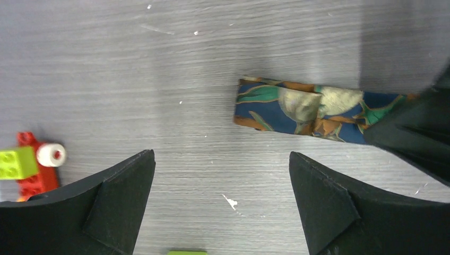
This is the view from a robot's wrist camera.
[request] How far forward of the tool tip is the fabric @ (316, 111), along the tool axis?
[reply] I'd say 2.0 in.
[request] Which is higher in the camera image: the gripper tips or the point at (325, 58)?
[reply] In the camera image, the point at (325, 58) appears higher than the gripper tips.
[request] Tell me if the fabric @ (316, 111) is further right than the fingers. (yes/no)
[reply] yes
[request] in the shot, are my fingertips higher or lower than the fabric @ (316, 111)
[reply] In the shot, the fingertips appear lower than the fabric @ (316, 111).
